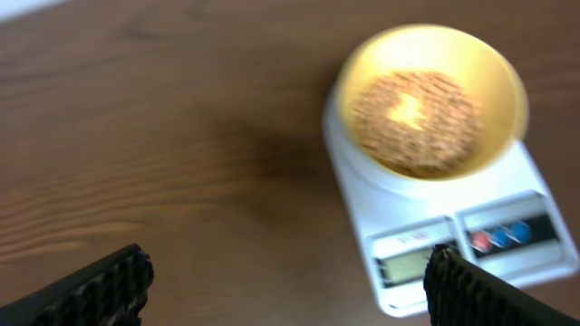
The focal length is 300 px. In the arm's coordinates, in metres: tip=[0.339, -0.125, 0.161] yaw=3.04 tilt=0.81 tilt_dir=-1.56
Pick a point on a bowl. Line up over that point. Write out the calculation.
Bowl: pixel (431, 48)
Where the gripper would land: (313, 268)
Offset right in the image ≈ 0.096 m
Offset up in the image ≈ 0.161 m
Image right, in the arm's axes = (cos(yaw), sin(yaw)) = (cos(3.04), sin(3.04)) = (-0.995, 0.101)
Image up, in the arm's axes = (-sin(yaw), cos(yaw)) = (-0.101, -0.995)
Move = offset right × image right + offset up × image up = 0.096 × (-0.995, 0.101) + 0.161 × (-0.101, -0.995) = (-0.112, -0.150) m
Goal = tip + move = (0.339, -0.125) + (-0.112, -0.150) = (0.227, -0.275) m
Distance to move = √((-0.112)² + (-0.150)²) = 0.187 m
Lined up before moving (within 0.02 m)? 0.187 ≥ 0.02, so no
